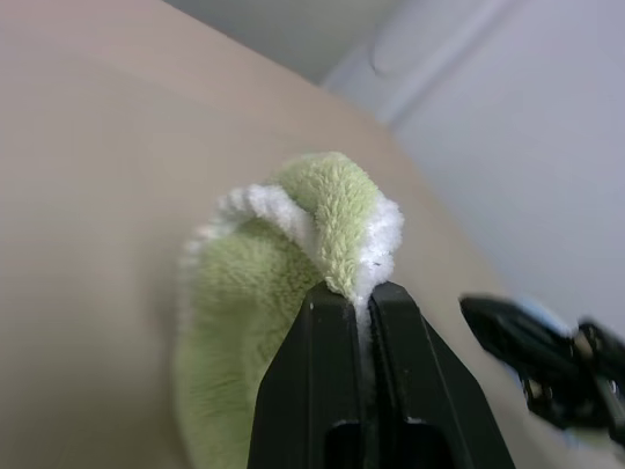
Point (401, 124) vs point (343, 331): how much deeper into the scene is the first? 90.6 cm
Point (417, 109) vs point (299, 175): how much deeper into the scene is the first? 84.9 cm
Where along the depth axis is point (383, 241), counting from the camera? 9.3 cm
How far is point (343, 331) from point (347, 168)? 4.4 cm
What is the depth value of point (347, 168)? 10.4 cm
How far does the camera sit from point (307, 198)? 10.3 cm
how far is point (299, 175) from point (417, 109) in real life 91.0 cm
